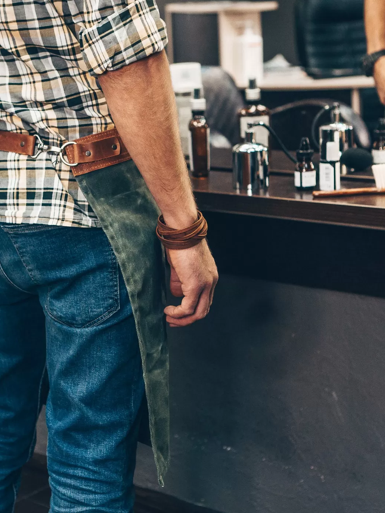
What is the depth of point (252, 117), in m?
1.731
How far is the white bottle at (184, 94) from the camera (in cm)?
184.2
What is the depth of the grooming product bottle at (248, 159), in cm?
146.1
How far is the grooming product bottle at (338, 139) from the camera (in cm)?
155.5
